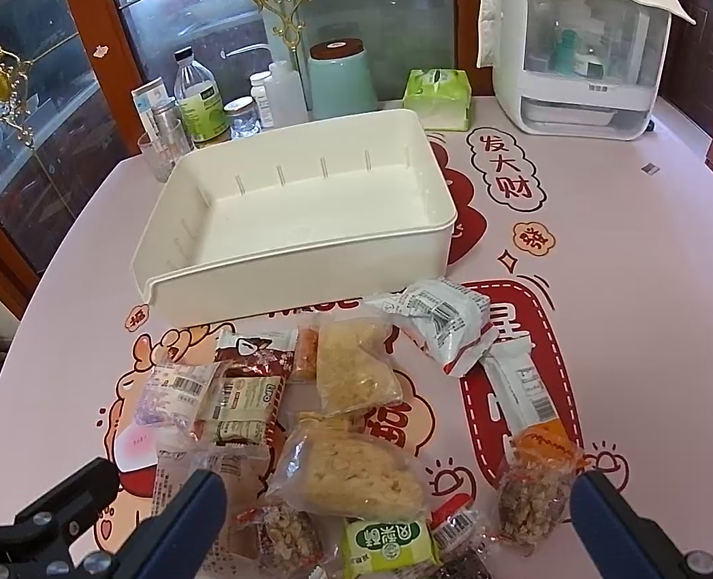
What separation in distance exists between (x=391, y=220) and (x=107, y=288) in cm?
39.3

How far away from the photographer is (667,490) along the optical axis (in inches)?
9.40

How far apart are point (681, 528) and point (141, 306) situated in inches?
23.91

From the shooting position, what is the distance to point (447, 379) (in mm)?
343

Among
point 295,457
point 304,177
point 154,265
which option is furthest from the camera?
point 304,177

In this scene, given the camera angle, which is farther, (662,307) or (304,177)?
(304,177)

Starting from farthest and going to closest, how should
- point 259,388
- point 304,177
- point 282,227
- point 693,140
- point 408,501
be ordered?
point 693,140 → point 304,177 → point 282,227 → point 259,388 → point 408,501

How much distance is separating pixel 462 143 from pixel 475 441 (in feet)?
1.486

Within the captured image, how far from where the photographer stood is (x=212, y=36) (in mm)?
640

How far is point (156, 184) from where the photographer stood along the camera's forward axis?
2.199 ft

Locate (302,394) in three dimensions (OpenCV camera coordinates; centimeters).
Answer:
(-4.8, 9.0, 35.3)

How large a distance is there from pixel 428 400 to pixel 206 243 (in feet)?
1.157

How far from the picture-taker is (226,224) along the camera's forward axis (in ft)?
1.762

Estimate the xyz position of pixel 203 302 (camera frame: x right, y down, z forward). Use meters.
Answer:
(-0.151, 0.009, 0.394)

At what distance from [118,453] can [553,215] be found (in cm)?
55.2

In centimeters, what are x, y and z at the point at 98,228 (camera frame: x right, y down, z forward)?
(-44.9, -12.2, 62.1)

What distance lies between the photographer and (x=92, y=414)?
37.6 centimetres

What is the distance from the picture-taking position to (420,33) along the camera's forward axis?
664mm

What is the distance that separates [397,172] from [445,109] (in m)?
0.153

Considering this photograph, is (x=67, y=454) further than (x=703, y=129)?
No

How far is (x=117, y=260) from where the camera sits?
0.542 meters

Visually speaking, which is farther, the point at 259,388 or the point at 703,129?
the point at 703,129

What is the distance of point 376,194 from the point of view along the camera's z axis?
20.59 inches
